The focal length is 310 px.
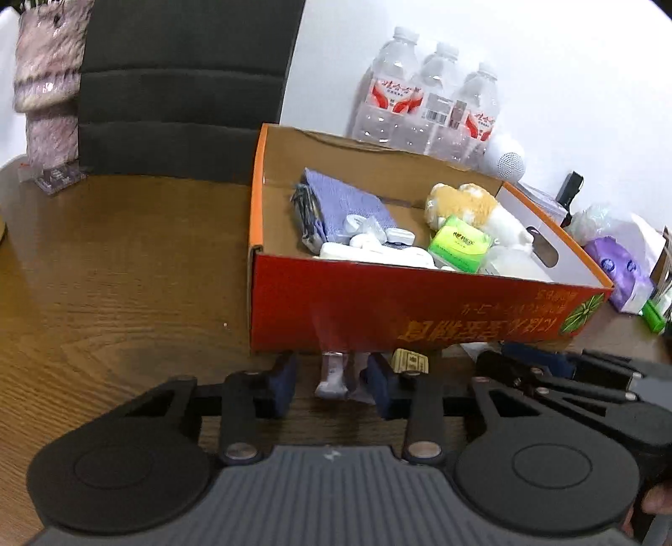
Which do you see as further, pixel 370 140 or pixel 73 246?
pixel 370 140

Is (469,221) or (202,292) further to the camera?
(469,221)

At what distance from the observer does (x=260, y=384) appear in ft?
0.303

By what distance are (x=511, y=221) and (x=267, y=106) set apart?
29.5 cm

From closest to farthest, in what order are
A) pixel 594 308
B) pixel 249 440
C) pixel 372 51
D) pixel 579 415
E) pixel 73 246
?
pixel 249 440 → pixel 579 415 → pixel 73 246 → pixel 594 308 → pixel 372 51

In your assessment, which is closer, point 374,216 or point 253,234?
point 253,234

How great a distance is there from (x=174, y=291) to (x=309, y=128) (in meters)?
0.331

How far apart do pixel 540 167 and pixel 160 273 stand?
634mm

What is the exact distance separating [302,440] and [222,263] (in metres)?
0.144

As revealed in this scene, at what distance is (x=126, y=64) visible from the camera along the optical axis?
0.223 metres

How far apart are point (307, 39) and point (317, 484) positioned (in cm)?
46.0

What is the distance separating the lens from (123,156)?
0.943 feet

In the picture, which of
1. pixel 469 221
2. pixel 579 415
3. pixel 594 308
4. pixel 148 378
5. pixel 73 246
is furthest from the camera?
pixel 469 221

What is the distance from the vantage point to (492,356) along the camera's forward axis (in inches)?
7.42

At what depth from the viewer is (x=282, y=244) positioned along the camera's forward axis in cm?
25.8

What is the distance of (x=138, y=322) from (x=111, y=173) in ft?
0.830

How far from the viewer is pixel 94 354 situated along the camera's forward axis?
140 mm

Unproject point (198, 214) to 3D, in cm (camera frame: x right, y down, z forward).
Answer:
(-12.7, -6.3, 26.9)

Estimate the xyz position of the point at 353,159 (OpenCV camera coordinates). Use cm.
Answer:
(2.1, -13.7, 33.1)

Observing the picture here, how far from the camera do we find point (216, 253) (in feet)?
0.763

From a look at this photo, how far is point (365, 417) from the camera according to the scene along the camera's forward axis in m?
0.159

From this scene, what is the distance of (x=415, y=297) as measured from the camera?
15.9cm

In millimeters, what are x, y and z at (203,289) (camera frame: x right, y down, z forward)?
(-89, 5, 201)
